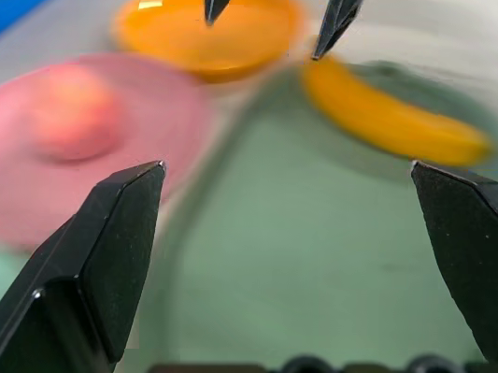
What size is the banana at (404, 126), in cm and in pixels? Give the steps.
Real size: about 14.9 cm
Endpoints: (302, 75), (476, 163)
Size in the image = sqrt((476 - 302)^2 + (163 - 75)^2) = 195 px
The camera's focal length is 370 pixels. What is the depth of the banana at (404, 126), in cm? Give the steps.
Distance from the camera = focal length * real size / size in the image = 370 * 14.9 / 195 = 28.3 cm
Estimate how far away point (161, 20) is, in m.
0.411
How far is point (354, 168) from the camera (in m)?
0.266
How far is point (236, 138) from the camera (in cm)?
28.7
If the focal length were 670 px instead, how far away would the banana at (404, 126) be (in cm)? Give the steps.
Distance from the camera = focal length * real size / size in the image = 670 * 14.9 / 195 = 51.2 cm
